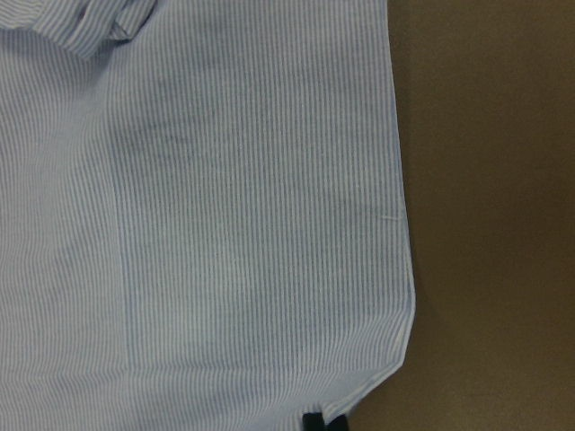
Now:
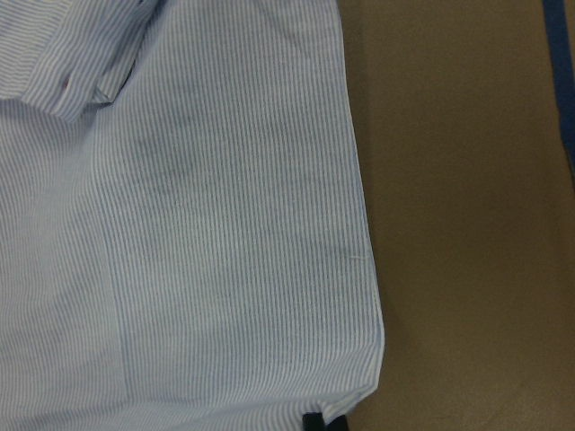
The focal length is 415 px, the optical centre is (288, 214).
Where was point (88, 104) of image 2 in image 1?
[104, 42]
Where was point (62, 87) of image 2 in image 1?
[78, 18]
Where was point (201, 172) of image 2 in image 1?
[224, 120]
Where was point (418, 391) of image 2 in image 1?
[449, 367]
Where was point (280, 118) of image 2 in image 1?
[313, 63]
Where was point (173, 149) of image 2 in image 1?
[195, 93]
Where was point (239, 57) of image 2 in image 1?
out of view
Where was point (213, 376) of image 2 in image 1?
[225, 344]
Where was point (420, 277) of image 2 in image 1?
[457, 242]
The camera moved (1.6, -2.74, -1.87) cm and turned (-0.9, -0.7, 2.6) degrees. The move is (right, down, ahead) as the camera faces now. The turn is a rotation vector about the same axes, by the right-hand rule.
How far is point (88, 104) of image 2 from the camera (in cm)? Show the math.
In image 1: (104, 42)
Lens distortion: small
Corrected for the turn = (104, 42) rotated by (0.9, 0.7, -2.6) degrees = (101, 44)
Disparity in y = 44 - 104 = -60 px
Pixels from centre = 44 - 214 = -170 px
Depth = (focal length · move down - pixels from centre · move ahead) / disparity = (415 · (-2.74) - (-170) · (-1.87)) / (-60) = (-1137.1 - 317.9) / (-60) = -1455 / (-60) = 24.2 cm
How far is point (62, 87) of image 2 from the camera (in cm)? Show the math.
In image 1: (78, 18)
Lens distortion: small
Corrected for the turn = (78, 18) rotated by (0.9, 0.7, -2.6) degrees = (74, 21)
Disparity in y = 21 - 87 = -66 px
Pixels from centre = 21 - 214 = -193 px
Depth = (focal length · move down - pixels from centre · move ahead) / disparity = (415 · (-2.74) - (-193) · (-1.87)) / (-66) = (-1137.1 - 360.91) / (-66) = -1498.01 / (-66) = 22.7 cm
